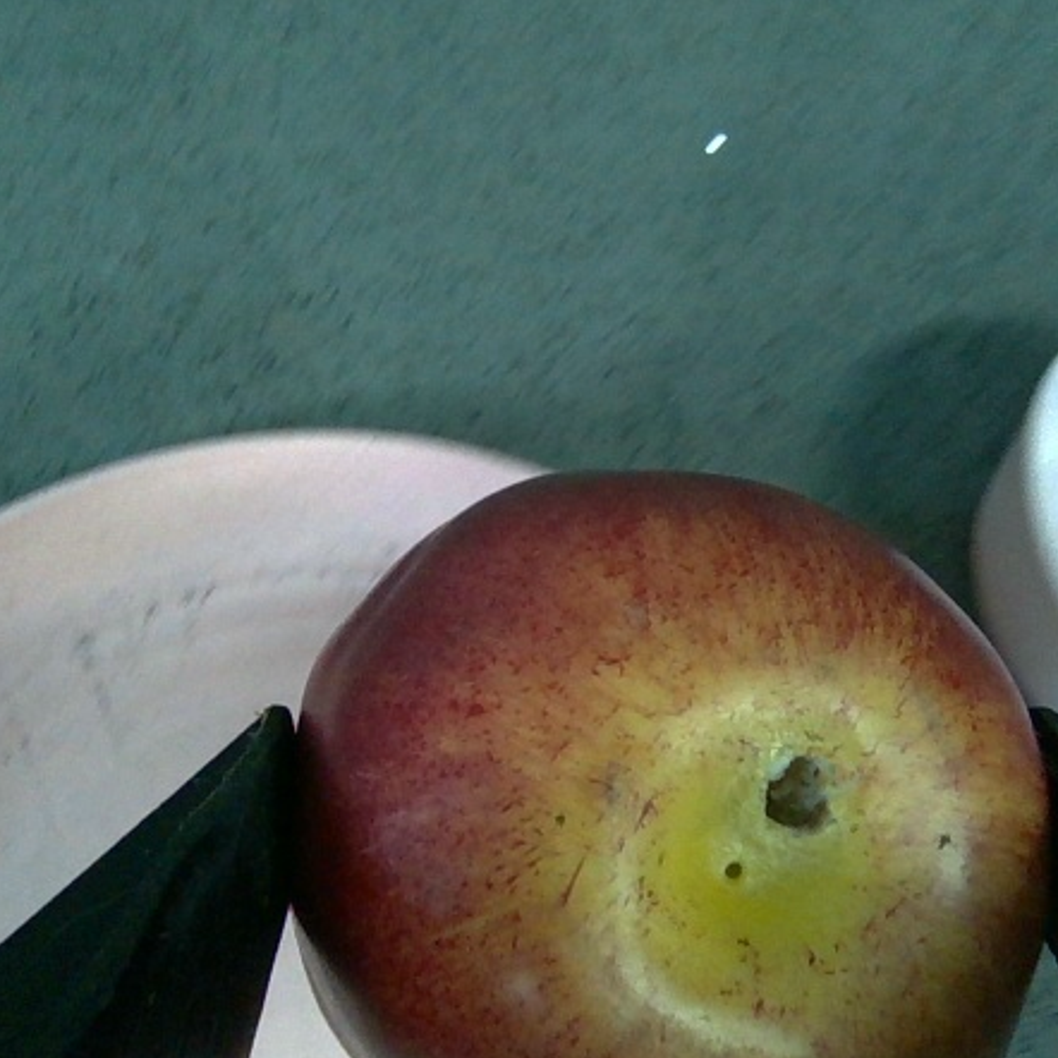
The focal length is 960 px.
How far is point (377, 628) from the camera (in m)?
0.090
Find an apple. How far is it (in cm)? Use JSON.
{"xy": [673, 812], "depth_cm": 7.6}
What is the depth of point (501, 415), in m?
0.230
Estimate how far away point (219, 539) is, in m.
0.195
